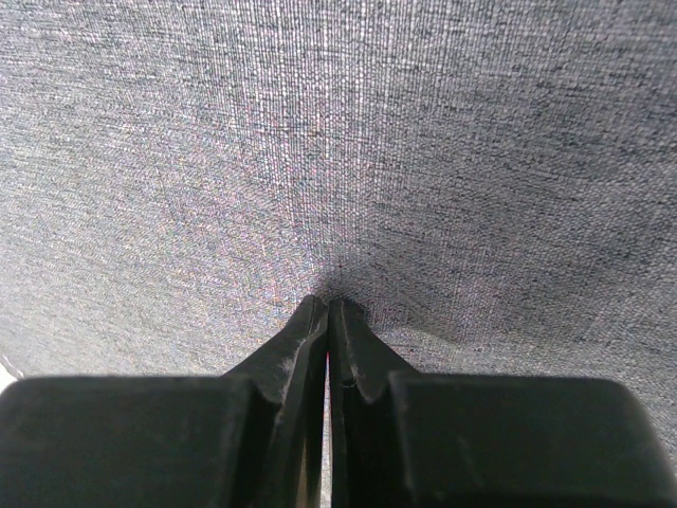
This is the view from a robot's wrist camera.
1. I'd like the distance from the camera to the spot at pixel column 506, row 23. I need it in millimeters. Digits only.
78
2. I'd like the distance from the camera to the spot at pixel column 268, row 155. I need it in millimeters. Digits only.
118
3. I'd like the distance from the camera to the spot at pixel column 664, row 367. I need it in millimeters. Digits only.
113
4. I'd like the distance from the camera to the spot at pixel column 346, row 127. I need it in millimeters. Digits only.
104
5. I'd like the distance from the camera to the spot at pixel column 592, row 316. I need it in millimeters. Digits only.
113
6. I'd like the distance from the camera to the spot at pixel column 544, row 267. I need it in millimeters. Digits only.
108
